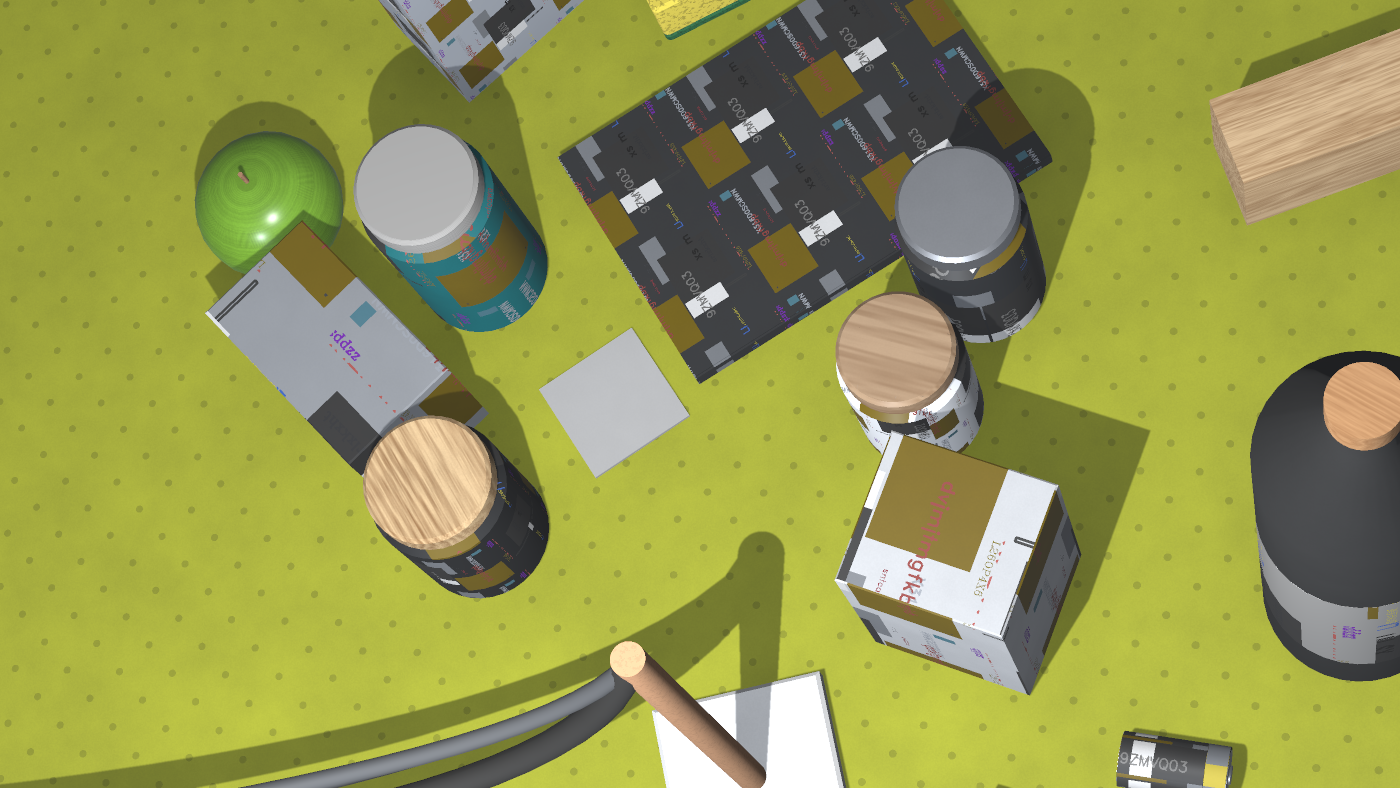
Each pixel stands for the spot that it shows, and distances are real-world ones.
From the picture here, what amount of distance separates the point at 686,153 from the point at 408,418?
0.203 metres

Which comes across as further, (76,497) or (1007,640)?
(76,497)

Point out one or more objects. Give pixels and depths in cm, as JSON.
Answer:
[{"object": "box", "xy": [960, 561], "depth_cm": 134.0}]

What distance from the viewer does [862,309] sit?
1.412 m

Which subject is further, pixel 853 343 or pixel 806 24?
pixel 806 24

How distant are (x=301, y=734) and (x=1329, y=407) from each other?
0.592m

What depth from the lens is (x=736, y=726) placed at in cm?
145.8

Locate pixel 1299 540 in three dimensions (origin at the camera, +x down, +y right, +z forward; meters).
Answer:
(0.058, 0.236, 1.209)

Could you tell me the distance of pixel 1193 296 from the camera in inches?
58.68

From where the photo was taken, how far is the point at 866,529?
4.438 ft

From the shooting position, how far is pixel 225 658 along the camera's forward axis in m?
1.534

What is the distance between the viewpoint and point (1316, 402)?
1179 millimetres

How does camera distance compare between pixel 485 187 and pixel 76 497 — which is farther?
pixel 76 497

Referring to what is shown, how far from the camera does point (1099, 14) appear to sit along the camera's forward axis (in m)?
1.542

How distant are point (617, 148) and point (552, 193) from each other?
0.042 meters

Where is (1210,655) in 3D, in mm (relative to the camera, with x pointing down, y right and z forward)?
(123, 240, 1439)

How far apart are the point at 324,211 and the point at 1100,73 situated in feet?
1.296

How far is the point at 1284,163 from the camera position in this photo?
1439 millimetres
